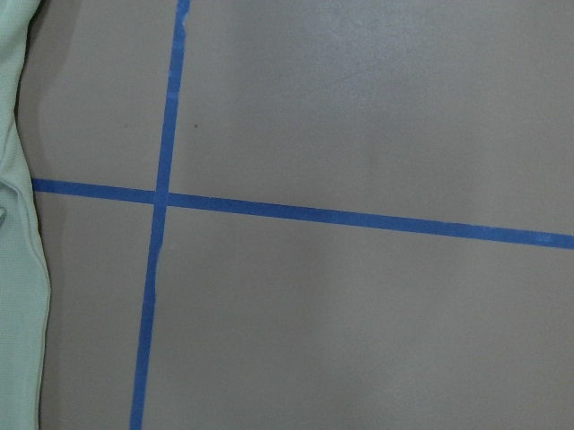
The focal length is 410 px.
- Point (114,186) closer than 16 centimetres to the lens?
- no
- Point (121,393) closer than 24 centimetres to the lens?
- no
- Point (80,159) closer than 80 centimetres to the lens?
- yes
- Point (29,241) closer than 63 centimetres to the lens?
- yes
